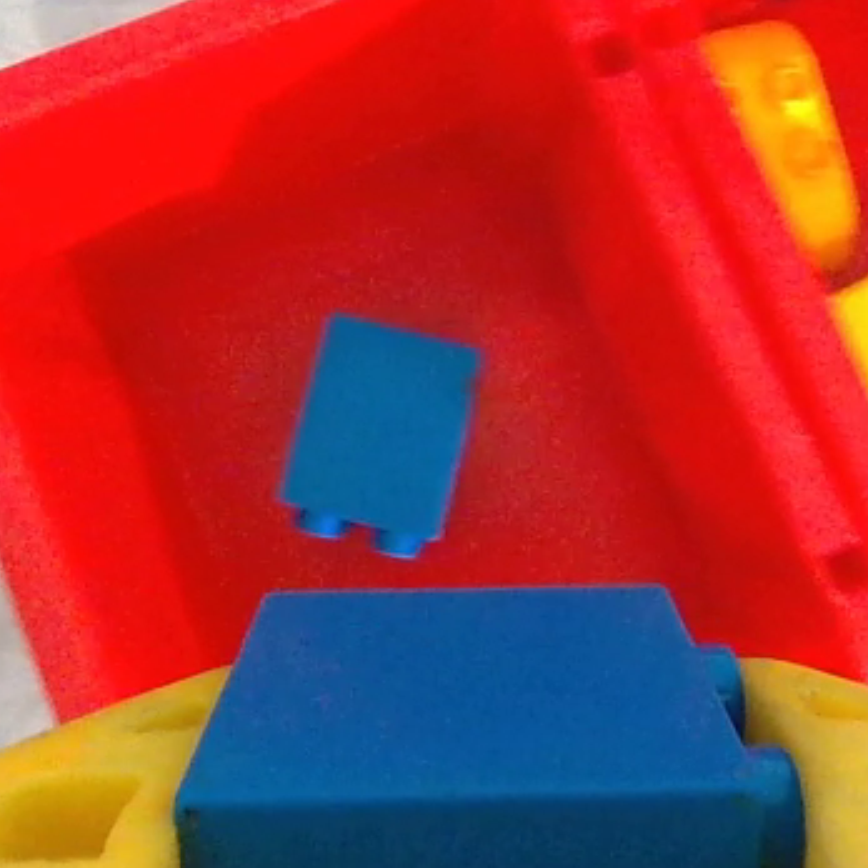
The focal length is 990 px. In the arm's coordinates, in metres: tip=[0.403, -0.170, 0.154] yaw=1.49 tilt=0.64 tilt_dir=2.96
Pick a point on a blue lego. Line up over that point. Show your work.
Blue lego: pixel (381, 436)
Where the gripper would land: (494, 722)
Error right in the image ≈ -0.014 m
Error up in the image ≈ 0.036 m
Image right, in the arm's axes = (cos(yaw), sin(yaw)) = (cos(1.49), sin(1.49)) = (0.081, 0.997)
Image up, in the arm's axes = (-sin(yaw), cos(yaw)) = (-0.997, 0.081)
Move = error right × image right + error up × image up = -0.014 × (0.081, 0.997) + 0.036 × (-0.997, 0.081) = (-0.037, -0.011) m
Target = tip + move = (0.403, -0.170) + (-0.037, -0.011) = (0.366, -0.181) m
Distance to move = √((-0.037)² + (-0.011)²) = 0.039 m
Lined up before the move (within 0.02 m)? 0.039 ≥ 0.02, so no
